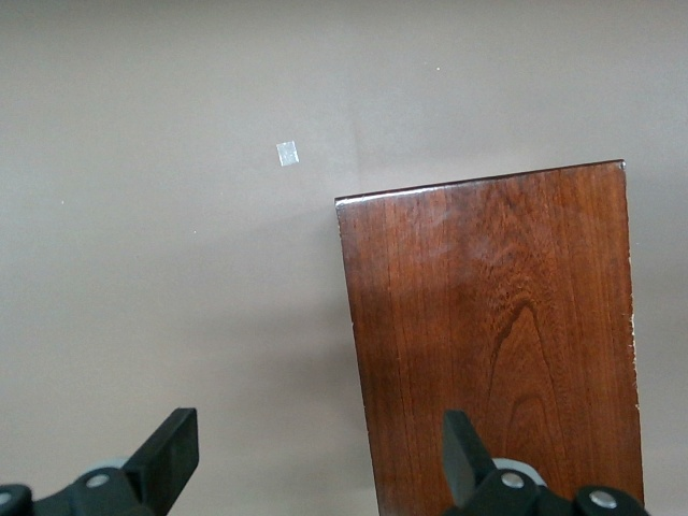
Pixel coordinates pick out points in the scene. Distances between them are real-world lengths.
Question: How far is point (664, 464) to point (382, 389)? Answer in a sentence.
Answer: It comes to 533 mm.

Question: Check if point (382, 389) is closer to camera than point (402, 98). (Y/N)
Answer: Y

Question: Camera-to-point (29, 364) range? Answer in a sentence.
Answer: It's roughly 588 mm from the lens.

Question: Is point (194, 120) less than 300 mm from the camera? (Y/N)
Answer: N

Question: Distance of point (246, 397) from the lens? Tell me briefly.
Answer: Approximately 598 mm.

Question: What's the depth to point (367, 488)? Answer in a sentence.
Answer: I'd say 614 mm.

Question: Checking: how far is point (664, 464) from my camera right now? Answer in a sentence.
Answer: It's 616 mm away.

